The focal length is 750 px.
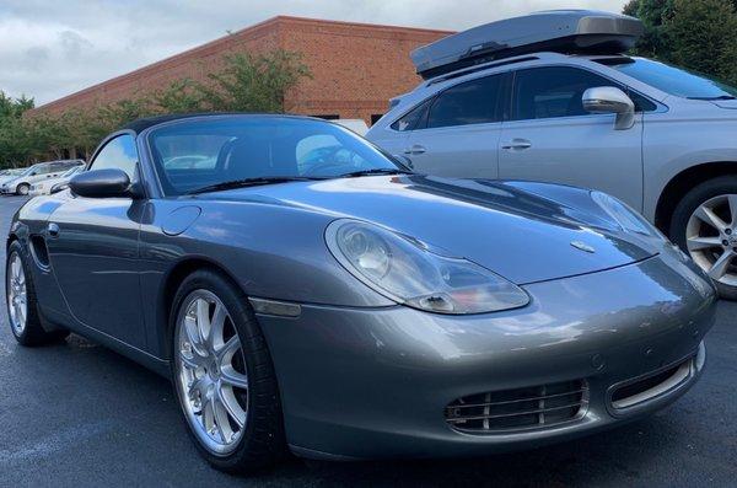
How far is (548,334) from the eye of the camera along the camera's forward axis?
2.25 metres

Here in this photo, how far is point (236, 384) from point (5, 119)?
69.3 m

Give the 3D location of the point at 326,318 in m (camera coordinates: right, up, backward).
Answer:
(-0.13, -0.23, -2.32)

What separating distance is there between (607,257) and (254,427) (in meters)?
1.38

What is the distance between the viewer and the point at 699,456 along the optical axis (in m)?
2.73

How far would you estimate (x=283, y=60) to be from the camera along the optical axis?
88.5 feet

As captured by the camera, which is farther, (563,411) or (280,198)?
(280,198)

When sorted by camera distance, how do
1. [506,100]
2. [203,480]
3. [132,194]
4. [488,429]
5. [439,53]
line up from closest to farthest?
[488,429] < [203,480] < [132,194] < [506,100] < [439,53]

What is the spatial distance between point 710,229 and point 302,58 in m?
24.5

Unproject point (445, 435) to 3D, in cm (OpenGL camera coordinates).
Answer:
(23, -58, -224)

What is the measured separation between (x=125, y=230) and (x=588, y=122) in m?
3.53

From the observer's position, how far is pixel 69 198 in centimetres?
428

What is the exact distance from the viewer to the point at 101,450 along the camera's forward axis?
314cm

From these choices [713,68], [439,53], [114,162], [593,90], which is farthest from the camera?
[713,68]

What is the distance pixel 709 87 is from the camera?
539cm

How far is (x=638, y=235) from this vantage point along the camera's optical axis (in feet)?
10.1

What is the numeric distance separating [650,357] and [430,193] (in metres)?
1.15

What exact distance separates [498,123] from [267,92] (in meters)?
21.8

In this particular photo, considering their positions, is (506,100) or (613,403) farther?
(506,100)

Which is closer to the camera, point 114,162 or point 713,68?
point 114,162

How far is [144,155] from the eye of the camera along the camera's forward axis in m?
3.65

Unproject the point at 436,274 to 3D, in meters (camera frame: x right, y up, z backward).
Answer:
(0.22, -0.10, -2.37)

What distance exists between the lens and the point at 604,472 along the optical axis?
8.66 ft
